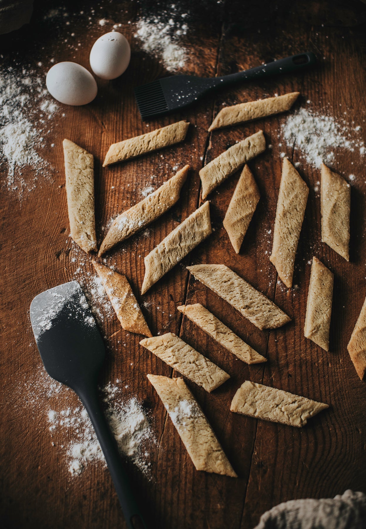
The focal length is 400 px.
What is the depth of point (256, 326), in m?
0.404
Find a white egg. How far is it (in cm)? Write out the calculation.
Location: (71, 83)
Opposite edges: (47, 73), (96, 95)
Size in the image = sqrt((96 - 47)^2 + (95 - 73)^2) = 54 px
True size ≈ 5.7 cm
Distance from the camera = focal length * true size / size in the image = 400 * 5.7 / 54 = 42.2 cm
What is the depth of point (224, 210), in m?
0.434
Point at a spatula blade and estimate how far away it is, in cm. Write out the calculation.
Location: (67, 335)
Opposite edges: (54, 287), (81, 383)
Size in the image = sqrt((81 - 54)^2 + (383 - 287)^2) = 100 px
True size ≈ 9.6 cm
Distance from the camera = focal length * true size / size in the image = 400 * 9.6 / 100 = 38.4 cm
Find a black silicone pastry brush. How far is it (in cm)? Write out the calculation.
Location: (198, 87)
Opposite edges: (138, 103), (315, 58)
Size in the image = sqrt((315 - 138)^2 + (103 - 58)^2) = 183 px
True size ≈ 20.5 cm
Distance from the camera = focal length * true size / size in the image = 400 * 20.5 / 183 = 44.8 cm
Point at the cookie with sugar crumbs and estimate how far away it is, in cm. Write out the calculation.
Location: (288, 222)
Opposite edges: (286, 286), (291, 163)
Size in the image = sqrt((291 - 286)^2 + (286 - 163)^2) = 123 px
True size ≈ 12.8 cm
Distance from the camera = focal length * true size / size in the image = 400 * 12.8 / 123 = 41.6 cm
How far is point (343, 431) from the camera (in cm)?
38.0
